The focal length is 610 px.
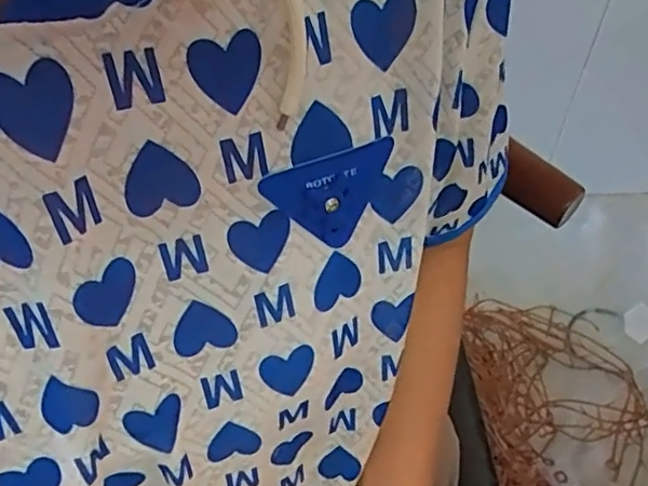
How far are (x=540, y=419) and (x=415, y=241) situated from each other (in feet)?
2.671

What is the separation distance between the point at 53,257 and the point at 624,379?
1.087 meters

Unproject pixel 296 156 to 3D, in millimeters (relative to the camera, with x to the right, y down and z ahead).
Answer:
(-11, -34, 240)

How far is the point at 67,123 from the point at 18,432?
5.04 inches

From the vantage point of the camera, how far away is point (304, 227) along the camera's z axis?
10.05 inches

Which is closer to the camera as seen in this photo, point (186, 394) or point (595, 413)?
point (186, 394)

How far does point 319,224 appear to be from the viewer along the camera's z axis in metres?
0.258

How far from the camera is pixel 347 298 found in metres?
0.286

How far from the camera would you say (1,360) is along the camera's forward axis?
22.5 cm

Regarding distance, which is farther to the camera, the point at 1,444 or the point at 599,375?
the point at 599,375

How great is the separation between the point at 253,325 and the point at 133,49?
4.96 inches

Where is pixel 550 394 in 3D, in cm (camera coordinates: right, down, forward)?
(39.4, 26.4, 106.5)

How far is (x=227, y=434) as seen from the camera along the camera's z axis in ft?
0.961

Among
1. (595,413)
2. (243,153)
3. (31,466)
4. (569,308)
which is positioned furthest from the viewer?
(569,308)

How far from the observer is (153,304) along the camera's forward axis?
24.5 cm

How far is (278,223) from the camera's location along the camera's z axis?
0.820 ft

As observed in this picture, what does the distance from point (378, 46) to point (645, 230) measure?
123.8cm

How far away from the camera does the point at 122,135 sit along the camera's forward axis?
0.670ft

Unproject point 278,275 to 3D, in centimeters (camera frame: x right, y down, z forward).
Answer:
(-2.0, 1.4, 26.2)

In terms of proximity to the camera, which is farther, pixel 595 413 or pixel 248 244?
pixel 595 413

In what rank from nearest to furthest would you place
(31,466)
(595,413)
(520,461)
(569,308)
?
(31,466)
(520,461)
(595,413)
(569,308)

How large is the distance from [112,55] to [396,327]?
0.630 feet

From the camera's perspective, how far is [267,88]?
0.727 ft
